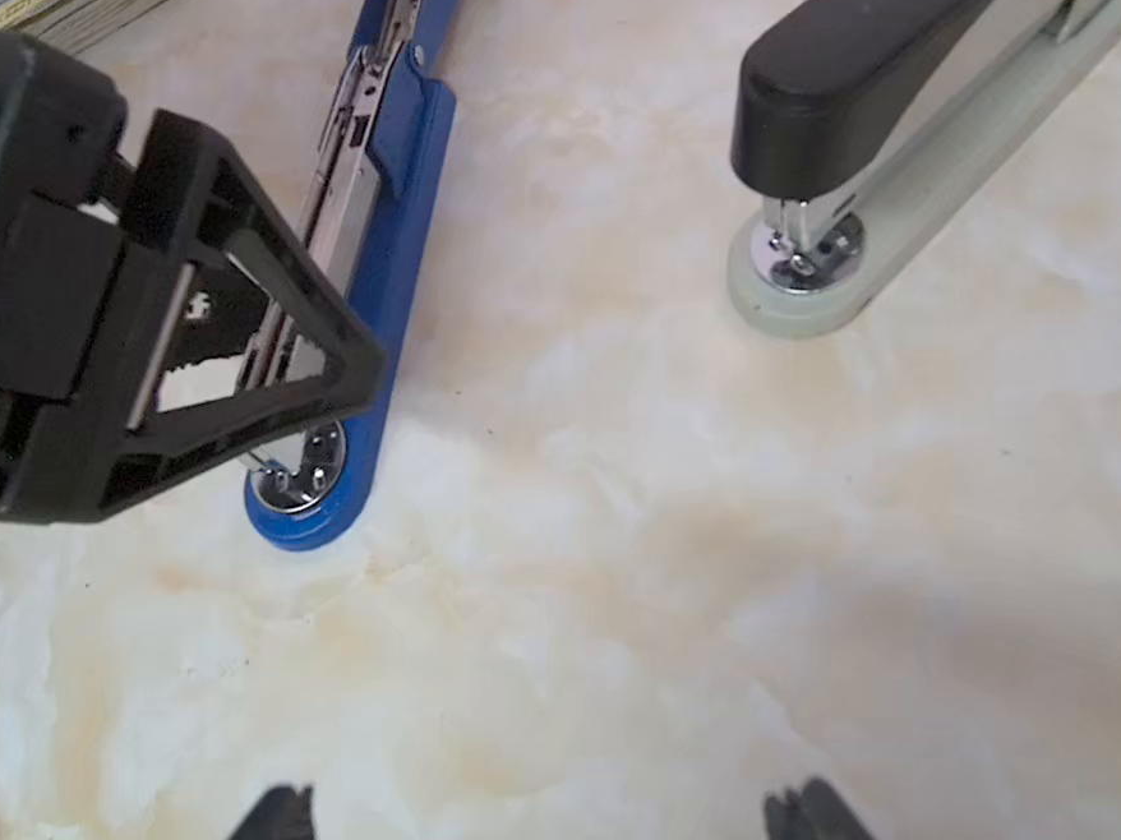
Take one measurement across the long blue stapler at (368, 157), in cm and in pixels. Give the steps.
True size ≈ 3.8 cm
Opposite edges: (320, 147), (441, 174)
Size in the image = sqrt((441 - 320)^2 + (174 - 147)^2) = 124 px
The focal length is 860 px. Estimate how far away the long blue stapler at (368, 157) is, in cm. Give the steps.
Depth = focal length * true size / size in the image = 860 * 3.8 / 124 = 26.4 cm
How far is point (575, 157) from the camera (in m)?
0.269
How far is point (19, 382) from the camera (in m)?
0.125
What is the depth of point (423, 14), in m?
0.289
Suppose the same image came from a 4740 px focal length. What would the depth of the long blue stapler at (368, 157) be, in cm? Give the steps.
Depth = focal length * true size / size in the image = 4740 * 3.8 / 124 = 145.3 cm
